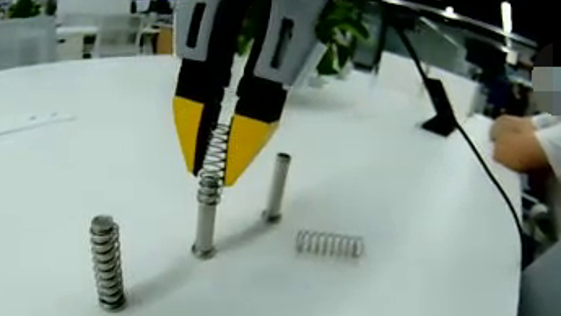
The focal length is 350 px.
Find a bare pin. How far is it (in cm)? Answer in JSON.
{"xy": [278, 189], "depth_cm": 28.4}
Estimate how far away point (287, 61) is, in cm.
16.5
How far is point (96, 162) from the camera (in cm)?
34.4
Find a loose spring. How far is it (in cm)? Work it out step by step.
Location: (330, 245)
Opposite edges: (294, 240), (364, 249)
Span in the image = √((364 − 294)² + (249 − 240)²) = 71 px
Real span ≈ 5.8 cm
Depth = focal length × real span ÷ span in the image = 350 × 5.8 ÷ 71 = 28.6 cm
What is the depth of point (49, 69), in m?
0.79
